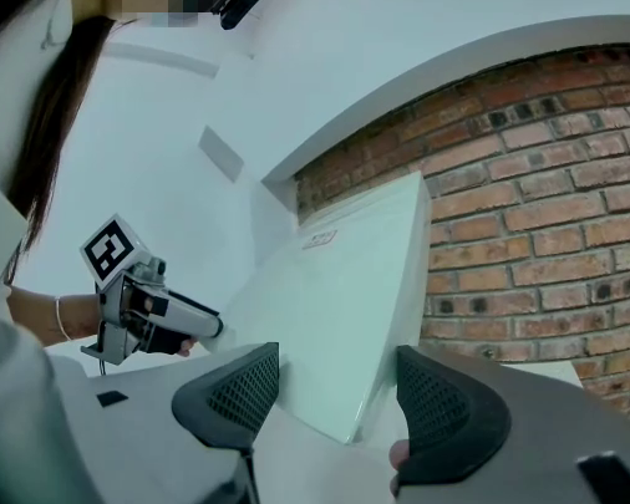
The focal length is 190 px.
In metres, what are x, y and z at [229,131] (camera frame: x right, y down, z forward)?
(-0.355, -0.479, 0.661)

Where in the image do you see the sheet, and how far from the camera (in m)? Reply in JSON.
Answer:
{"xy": [331, 319], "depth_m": 0.106}

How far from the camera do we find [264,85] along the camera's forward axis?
1.841 feet

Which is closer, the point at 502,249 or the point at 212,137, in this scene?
the point at 502,249

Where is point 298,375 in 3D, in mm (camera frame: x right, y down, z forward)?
(-11, 67, 93)

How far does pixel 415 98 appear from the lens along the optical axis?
1.242 feet

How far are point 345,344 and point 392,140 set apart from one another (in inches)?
21.47

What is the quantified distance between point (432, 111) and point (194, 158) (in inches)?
33.81

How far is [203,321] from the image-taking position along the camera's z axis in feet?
0.633

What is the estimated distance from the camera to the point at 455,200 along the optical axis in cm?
34.6

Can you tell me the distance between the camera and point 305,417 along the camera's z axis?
71mm

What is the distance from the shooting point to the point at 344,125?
1.473 feet

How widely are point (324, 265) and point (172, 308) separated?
169 millimetres

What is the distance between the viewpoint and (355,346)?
88mm

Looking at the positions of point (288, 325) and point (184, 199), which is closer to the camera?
point (288, 325)

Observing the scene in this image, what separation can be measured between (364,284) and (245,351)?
7.4 cm

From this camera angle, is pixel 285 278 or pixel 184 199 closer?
pixel 285 278

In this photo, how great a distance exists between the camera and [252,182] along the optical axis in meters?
0.688
